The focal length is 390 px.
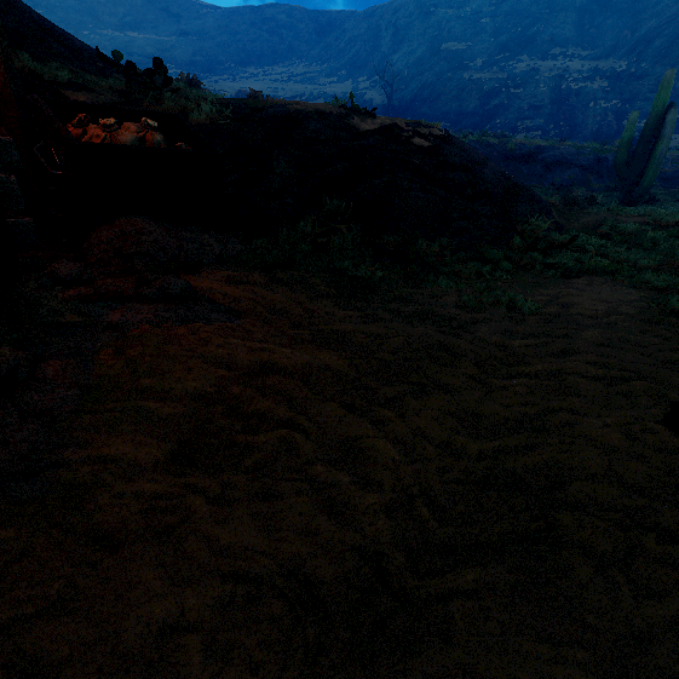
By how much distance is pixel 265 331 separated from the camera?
9.20ft

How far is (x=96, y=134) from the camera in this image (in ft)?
12.1

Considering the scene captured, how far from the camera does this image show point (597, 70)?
45.1 m

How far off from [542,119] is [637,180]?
32918 mm

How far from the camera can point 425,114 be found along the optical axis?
50.9 metres

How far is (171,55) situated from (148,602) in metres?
104

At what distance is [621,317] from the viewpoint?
331 cm

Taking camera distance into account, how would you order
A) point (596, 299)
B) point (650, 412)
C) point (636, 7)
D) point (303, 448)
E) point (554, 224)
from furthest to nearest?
1. point (636, 7)
2. point (554, 224)
3. point (596, 299)
4. point (650, 412)
5. point (303, 448)

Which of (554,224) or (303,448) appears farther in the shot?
(554,224)

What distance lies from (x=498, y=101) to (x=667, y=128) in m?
37.3

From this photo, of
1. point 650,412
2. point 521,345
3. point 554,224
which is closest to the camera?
point 650,412

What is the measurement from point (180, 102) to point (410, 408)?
6.40 metres

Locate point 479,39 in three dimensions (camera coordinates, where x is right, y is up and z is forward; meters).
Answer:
(20.21, 43.22, 58.83)

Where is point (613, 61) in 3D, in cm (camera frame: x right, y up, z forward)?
(3151, 3194, 4714)

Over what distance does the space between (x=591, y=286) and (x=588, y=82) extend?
172 ft

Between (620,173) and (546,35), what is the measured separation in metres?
57.0

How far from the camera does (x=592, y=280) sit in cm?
478

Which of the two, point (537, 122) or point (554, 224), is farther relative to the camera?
point (537, 122)

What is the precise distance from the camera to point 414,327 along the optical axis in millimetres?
3104

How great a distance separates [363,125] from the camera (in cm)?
676

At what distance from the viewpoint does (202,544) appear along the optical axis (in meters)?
1.09

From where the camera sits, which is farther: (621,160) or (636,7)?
(636,7)

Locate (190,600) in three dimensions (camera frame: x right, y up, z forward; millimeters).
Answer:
(-362, -635, 899)
